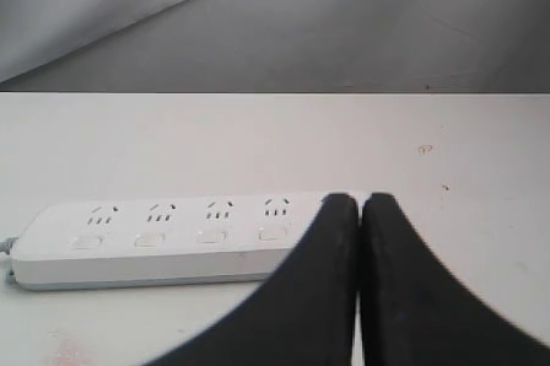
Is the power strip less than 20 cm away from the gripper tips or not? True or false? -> false
